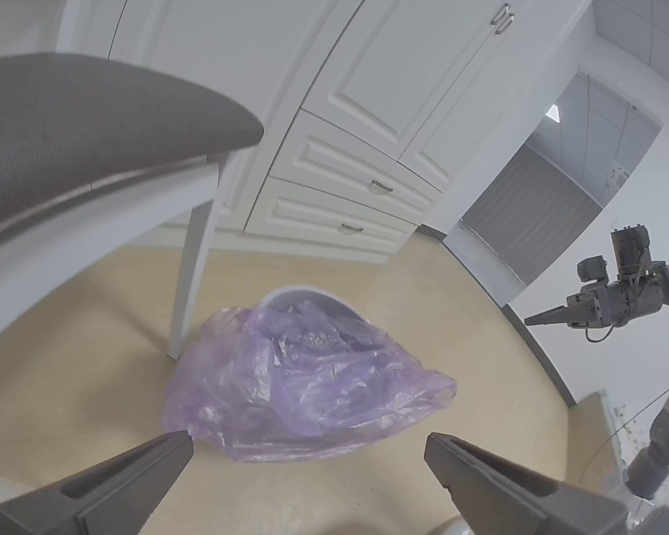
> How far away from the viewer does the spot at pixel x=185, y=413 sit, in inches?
roughly 6.2 inches
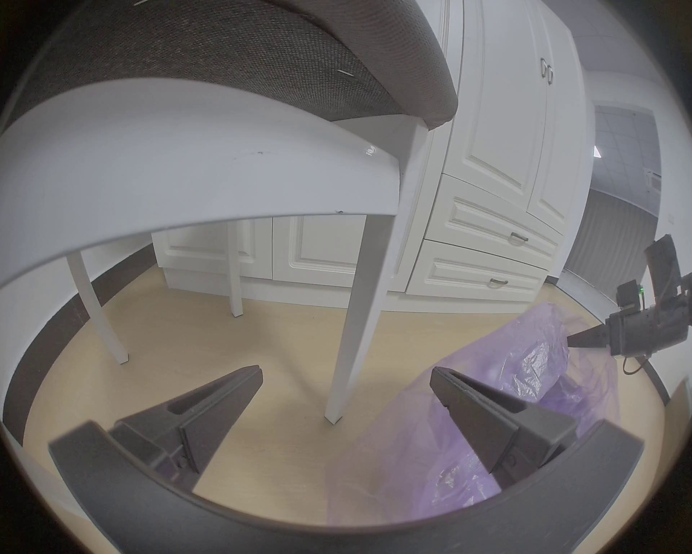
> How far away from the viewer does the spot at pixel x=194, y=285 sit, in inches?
roughly 19.4 inches
